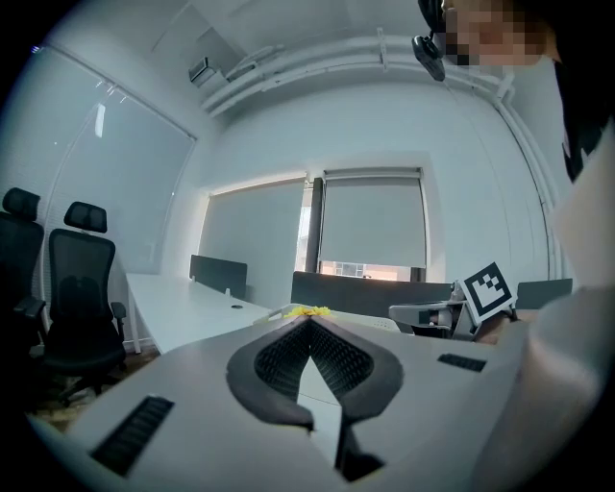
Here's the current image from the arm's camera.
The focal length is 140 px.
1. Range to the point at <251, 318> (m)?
0.633 meters
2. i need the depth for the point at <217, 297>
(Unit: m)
0.841 meters
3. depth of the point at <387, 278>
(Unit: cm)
87.1 centimeters
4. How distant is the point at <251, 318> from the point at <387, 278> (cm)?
84.5 centimeters
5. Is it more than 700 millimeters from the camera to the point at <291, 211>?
yep
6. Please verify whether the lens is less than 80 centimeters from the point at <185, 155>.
nope
